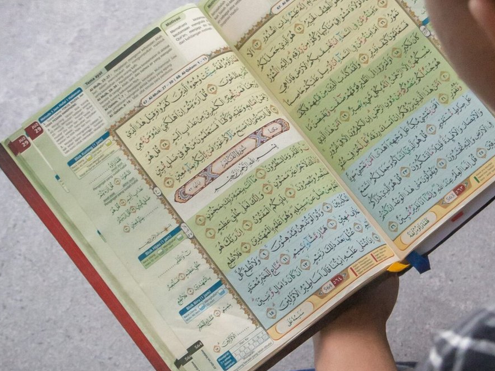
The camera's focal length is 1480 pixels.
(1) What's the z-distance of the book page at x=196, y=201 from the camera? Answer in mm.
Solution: 964
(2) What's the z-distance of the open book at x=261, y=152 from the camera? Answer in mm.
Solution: 970
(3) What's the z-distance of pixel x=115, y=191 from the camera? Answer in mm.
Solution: 964
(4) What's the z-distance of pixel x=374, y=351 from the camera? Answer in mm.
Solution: 980
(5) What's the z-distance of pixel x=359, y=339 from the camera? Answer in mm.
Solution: 983
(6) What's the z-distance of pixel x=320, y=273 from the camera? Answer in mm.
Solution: 944
